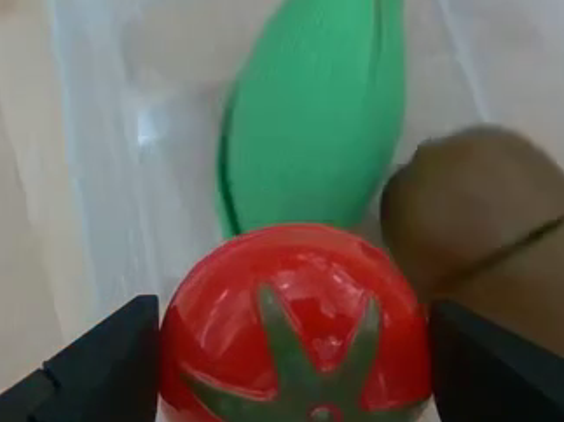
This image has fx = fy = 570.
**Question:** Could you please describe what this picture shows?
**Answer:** A gripper's dark fingers are around a shiny red tomato-like object with a green star-shaped top, above a clear container that holds a smooth green object and a brown rounded object with a dark groove.

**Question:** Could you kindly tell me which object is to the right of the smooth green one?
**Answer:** A brown rounded object with a dark groove is to the right of the green one.

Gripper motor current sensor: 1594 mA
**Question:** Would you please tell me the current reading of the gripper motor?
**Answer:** The gripper motor current reads 1594 mA.

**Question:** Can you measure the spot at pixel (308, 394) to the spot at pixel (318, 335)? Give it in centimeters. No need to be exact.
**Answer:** The vector from the spot at pixel (308, 394) to the spot at pixel (318, 335) has a length of 1 centimeter.

